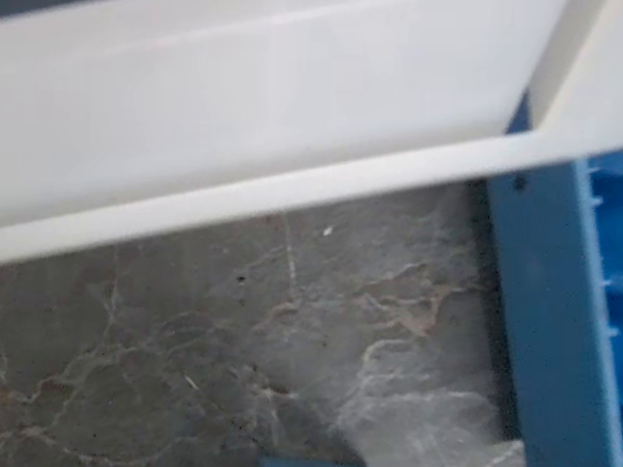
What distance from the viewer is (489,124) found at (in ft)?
0.261

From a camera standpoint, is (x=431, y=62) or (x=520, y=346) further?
(x=520, y=346)

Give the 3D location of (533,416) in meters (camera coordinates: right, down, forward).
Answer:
(0.031, 0.027, 0.115)

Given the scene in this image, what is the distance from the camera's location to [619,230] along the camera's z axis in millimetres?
108

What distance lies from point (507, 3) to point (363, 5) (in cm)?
1.4

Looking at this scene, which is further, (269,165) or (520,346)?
(520,346)

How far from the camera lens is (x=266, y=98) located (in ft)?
0.225

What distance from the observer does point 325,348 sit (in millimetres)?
114

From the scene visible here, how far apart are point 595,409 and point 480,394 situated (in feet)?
0.072

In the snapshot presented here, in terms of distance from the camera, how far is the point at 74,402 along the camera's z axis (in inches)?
3.94

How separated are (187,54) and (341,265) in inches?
2.26

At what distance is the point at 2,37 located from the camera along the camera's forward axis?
2.25 inches

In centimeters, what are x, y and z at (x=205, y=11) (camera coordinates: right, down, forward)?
(-1.1, -2.0, 6.4)

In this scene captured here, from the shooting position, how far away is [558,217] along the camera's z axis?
0.104 meters

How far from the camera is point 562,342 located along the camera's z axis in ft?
0.350

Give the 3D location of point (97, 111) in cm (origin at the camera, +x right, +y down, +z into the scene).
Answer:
(-2.1, -1.2, 6.3)

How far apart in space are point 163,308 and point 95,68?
2.03 inches

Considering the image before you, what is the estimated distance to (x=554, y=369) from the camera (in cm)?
10.9

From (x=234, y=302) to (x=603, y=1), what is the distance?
0.059 meters

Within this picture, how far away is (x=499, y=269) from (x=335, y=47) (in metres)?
0.059
